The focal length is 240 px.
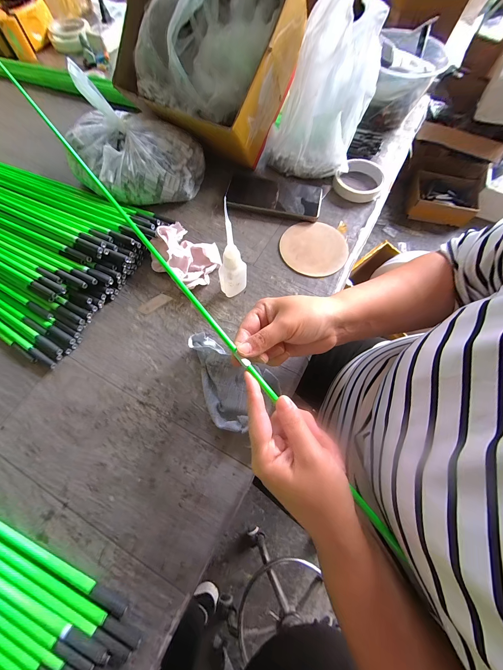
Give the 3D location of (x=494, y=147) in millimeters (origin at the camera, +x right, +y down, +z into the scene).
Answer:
(1134, -878, 1110)

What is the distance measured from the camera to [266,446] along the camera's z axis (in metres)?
0.191

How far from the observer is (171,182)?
372 mm

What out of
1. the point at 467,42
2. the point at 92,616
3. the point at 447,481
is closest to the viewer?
the point at 447,481

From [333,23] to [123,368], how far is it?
0.524 meters

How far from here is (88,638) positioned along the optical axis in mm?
207

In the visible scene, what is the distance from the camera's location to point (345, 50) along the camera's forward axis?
33.5 centimetres

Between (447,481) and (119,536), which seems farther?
(119,536)

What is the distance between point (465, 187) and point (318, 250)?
1.448m

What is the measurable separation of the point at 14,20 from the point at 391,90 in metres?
0.788

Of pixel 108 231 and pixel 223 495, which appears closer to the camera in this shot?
pixel 223 495

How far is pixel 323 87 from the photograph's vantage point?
364mm

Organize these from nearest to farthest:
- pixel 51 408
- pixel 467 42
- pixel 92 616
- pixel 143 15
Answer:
pixel 92 616
pixel 51 408
pixel 143 15
pixel 467 42

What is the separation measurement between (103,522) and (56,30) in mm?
1002

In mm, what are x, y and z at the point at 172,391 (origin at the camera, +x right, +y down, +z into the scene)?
(-101, 71, 295)

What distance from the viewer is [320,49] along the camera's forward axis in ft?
1.084

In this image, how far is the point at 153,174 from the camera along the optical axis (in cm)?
36.0

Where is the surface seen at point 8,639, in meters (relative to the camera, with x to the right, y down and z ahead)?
(-0.212, 0.265, 0.203)

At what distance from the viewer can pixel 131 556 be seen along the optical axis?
236 mm

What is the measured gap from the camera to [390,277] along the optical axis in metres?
0.278

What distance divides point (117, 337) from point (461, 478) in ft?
1.217

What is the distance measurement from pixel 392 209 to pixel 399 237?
0.164 meters

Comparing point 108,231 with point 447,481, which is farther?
point 108,231
